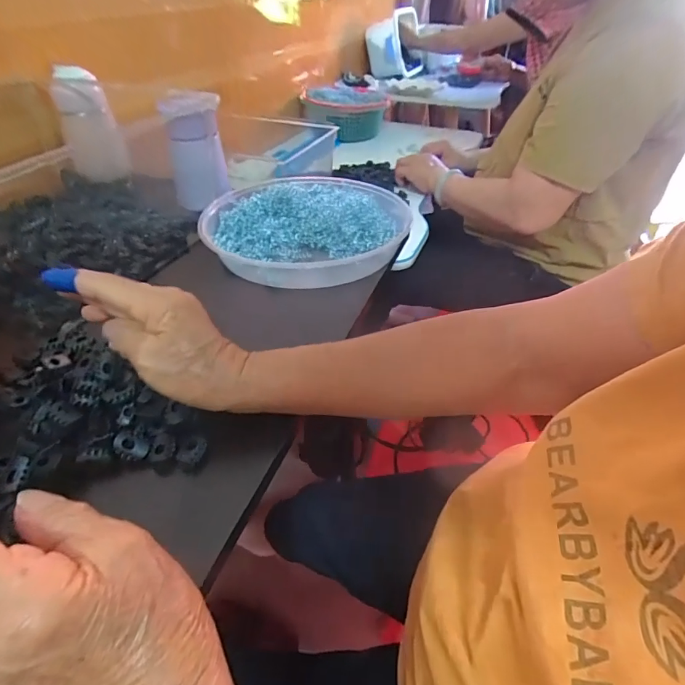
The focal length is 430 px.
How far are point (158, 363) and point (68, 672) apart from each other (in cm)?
15.9

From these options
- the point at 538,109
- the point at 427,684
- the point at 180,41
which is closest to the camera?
the point at 427,684

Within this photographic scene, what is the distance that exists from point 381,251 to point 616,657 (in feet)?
1.147

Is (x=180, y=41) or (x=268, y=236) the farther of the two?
(x=180, y=41)

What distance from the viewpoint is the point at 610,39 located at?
1.800ft

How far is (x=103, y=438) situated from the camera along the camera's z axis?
0.282 metres

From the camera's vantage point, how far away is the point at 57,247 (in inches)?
17.37

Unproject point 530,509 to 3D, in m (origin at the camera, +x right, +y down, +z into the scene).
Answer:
(0.099, 0.088, 0.225)

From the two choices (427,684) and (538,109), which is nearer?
(427,684)

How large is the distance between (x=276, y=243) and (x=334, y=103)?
2.554ft

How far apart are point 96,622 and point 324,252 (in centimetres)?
39.8

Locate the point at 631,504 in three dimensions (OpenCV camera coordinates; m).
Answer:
(0.124, 0.070, 0.185)

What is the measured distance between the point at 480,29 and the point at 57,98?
1.272 meters

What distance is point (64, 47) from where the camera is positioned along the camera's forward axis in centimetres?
70.3

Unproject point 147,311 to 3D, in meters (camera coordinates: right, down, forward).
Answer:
(-0.126, -0.020, 0.278)

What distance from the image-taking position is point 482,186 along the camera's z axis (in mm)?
704

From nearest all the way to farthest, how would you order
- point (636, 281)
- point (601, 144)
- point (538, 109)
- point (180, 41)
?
1. point (636, 281)
2. point (601, 144)
3. point (538, 109)
4. point (180, 41)

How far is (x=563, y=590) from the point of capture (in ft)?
0.642

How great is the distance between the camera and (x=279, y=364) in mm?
293

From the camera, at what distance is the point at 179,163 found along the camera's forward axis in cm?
53.8

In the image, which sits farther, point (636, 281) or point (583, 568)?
point (636, 281)

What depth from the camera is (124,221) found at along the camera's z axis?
51.2 centimetres

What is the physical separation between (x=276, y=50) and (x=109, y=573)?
144.9 cm
